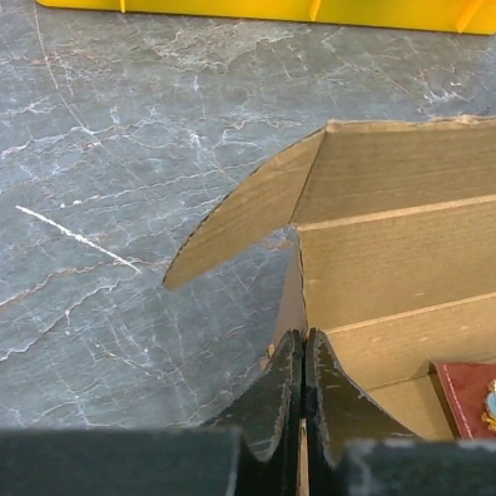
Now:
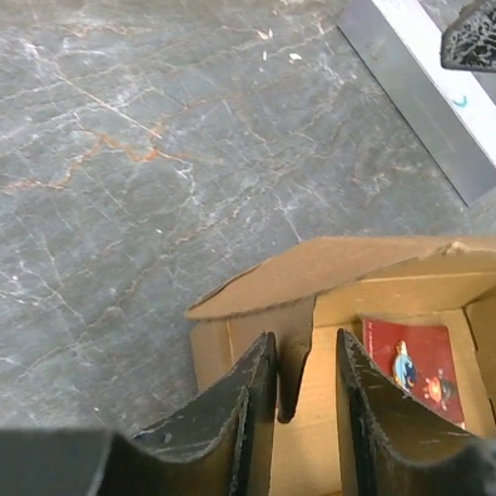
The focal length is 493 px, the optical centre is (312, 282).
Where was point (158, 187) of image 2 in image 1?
[284, 276]
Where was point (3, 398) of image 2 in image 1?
hidden
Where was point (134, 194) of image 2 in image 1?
[261, 281]
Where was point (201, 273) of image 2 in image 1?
hidden
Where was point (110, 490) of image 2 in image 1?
on the gripper
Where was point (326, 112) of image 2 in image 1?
hidden
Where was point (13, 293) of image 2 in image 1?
[141, 365]
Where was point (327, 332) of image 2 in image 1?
hidden
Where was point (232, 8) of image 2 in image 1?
[378, 105]
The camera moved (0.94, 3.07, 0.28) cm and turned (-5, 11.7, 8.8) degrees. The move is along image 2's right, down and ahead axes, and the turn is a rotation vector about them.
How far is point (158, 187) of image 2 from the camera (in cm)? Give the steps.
Match in image 1: (284, 276)
Lens distortion: small
With the camera's turn undone = (284, 276) rotated by (5, -11.7, -8.8) degrees = (176, 244)
Parallax in y = 244 - 187 = 57 px
Pixels from centre = 244 - 282 = -38 px
Depth = (focal length * move down - pixels from centre * move ahead) / parallax = (493 * 3.07 - (-38) * 0.28) / 57 = (1513.51 - (-10.64)) / 57 = 1524.15 / 57 = 26.7 cm
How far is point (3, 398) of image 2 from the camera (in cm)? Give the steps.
Match in image 1: hidden, so can't triangulate
Estimated depth ≈ 20.1 cm
